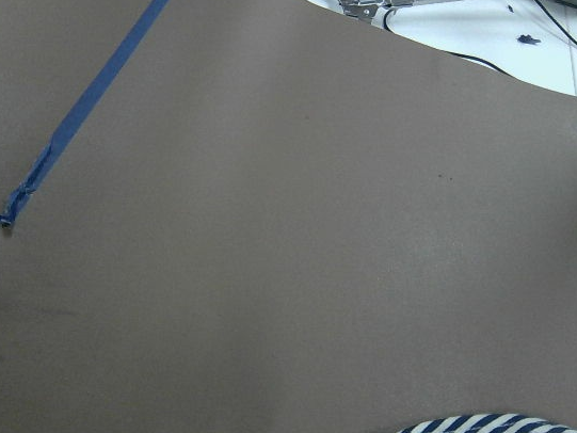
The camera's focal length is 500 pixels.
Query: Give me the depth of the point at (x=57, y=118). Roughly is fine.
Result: 27 cm
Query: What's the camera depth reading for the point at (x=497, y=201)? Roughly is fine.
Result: 31 cm
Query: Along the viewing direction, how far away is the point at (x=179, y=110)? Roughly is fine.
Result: 29 cm
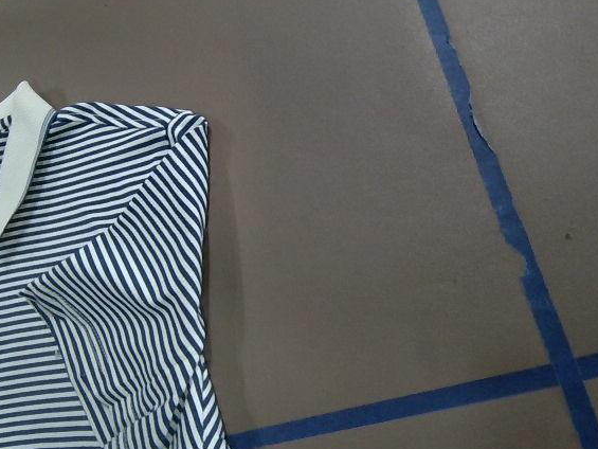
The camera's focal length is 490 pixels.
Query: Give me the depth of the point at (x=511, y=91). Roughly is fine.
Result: 25 cm
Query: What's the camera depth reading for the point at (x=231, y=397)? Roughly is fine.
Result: 28 cm
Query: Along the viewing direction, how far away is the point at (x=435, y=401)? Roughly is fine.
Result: 24 cm
